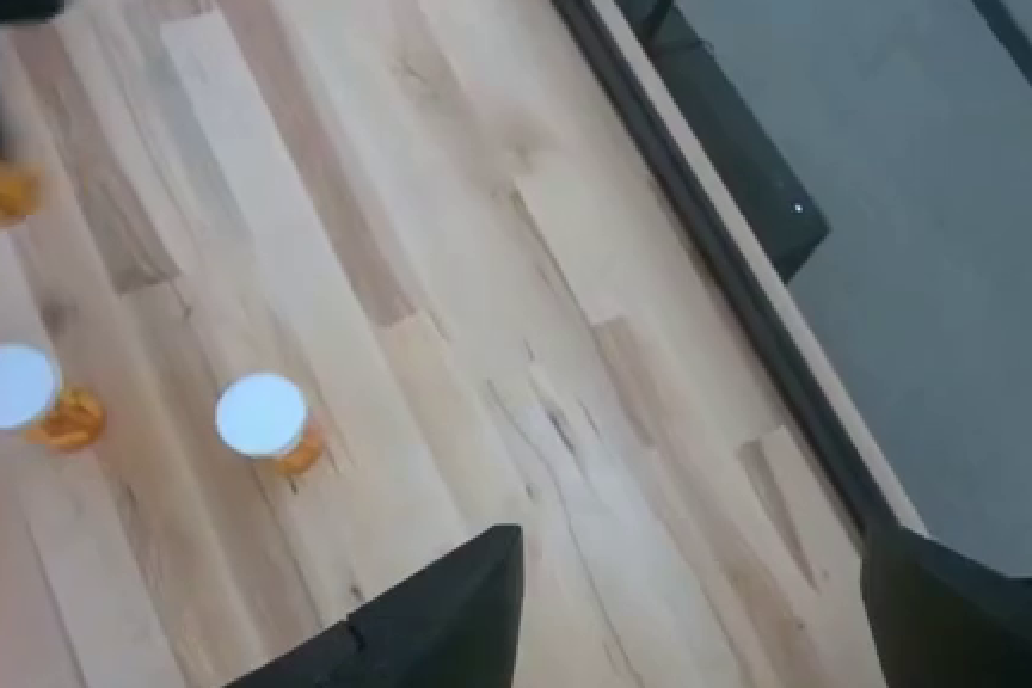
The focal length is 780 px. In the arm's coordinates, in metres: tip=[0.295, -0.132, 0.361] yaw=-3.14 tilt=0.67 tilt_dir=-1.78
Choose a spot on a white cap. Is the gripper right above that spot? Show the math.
White cap: pixel (10, 378)
Going straight down, the gripper lands at: (534, 627)
Offset right in the picture ≈ -0.277 m
Offset up in the picture ≈ 0.117 m
Picture right, in the arm's axes = (cos(yaw), sin(yaw)) = (cos(-3.14), sin(-3.14)) = (-1.000, -0.002)
Picture up, in the arm's axes = (-sin(yaw), cos(yaw)) = (0.002, -1.000)
Move = offset right × picture right + offset up × picture up = -0.277 × (-1.000, -0.002) + 0.117 × (0.002, -1.000) = (0.277, -0.116) m
Target = tip + move = (0.295, -0.132) + (0.277, -0.116) = (0.572, -0.248) m
Distance to move = √(0.277² + (-0.116)²) = 0.300 m
Lined up (within 0.02 m)? 0.300 ≥ 0.02, so no
